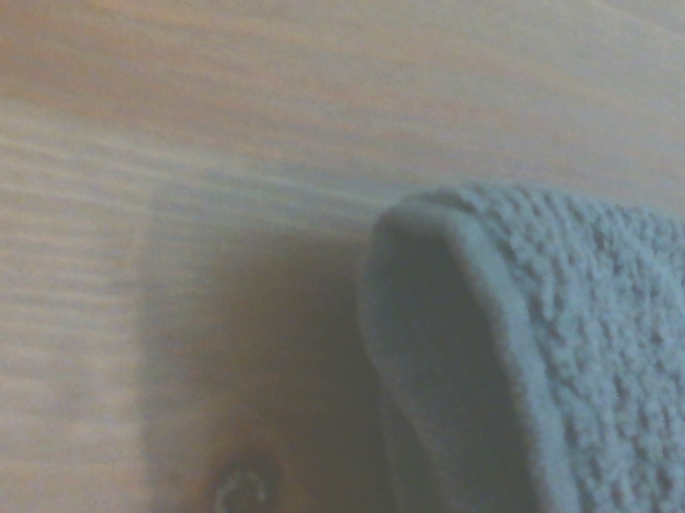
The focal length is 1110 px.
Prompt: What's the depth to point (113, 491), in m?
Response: ~0.124 m

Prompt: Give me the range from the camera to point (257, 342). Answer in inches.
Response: ~5.6 in

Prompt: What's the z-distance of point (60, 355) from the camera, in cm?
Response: ~12.2 cm

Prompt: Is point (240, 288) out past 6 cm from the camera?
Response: Yes

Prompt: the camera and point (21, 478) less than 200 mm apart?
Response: Yes

